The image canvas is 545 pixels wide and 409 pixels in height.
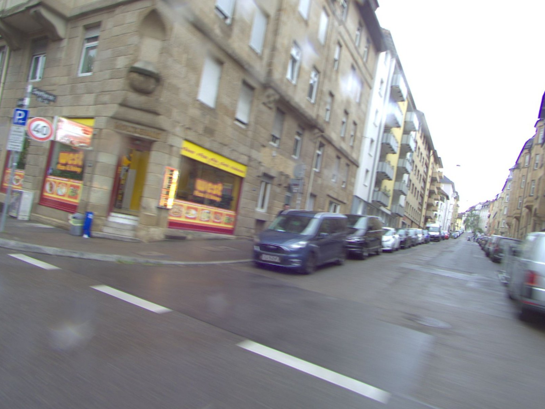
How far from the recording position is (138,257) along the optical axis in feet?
26.0

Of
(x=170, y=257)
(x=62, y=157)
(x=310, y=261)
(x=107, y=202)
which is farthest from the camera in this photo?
(x=62, y=157)

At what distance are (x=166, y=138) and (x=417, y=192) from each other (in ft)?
172

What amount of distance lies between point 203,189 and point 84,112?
4.63 m

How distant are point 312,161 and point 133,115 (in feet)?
38.9

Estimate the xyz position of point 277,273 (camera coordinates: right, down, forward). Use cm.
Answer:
(14, 182, 914)

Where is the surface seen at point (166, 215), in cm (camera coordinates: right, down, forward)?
(-354, 37, 1123)

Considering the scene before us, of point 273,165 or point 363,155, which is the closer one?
point 273,165

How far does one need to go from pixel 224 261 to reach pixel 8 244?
502 cm

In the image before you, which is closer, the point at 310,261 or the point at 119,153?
the point at 310,261

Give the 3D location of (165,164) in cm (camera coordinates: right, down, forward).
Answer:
(-348, -124, 1098)

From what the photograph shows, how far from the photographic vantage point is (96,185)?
1033cm

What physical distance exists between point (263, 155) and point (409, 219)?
43.1m

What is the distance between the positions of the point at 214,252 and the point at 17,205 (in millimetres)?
7374

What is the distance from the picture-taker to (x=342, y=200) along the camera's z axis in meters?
25.7

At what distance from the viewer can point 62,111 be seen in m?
12.0

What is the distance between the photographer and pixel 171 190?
1114 cm

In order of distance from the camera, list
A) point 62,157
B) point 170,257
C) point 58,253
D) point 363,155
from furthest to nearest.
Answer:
1. point 363,155
2. point 62,157
3. point 170,257
4. point 58,253

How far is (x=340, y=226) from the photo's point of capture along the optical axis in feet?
39.0

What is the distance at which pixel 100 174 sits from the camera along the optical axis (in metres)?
10.4

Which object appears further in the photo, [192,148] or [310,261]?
[192,148]

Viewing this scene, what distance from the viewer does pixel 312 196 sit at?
2153 centimetres

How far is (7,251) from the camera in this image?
23.2 feet
